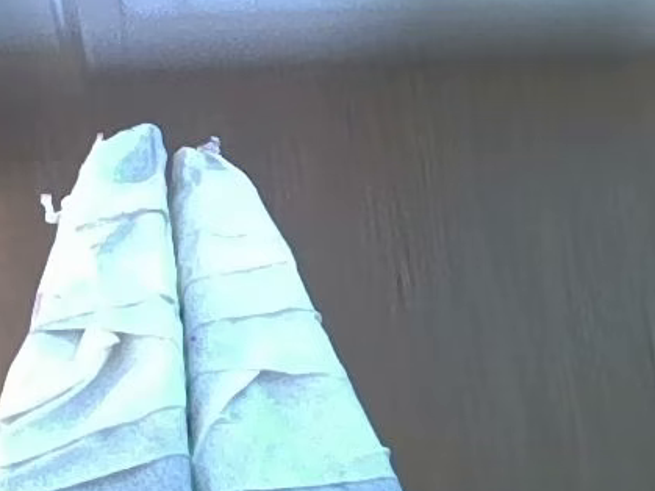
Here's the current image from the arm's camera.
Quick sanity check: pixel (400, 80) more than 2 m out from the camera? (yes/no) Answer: No.
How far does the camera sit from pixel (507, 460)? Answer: That's 0.785 m.
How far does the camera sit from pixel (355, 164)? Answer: Around 0.840 m.
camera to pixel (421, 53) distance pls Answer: Its depth is about 0.881 m.
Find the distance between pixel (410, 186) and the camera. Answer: 0.841 m, roughly.
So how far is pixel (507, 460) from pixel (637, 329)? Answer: My estimate is 0.143 m.
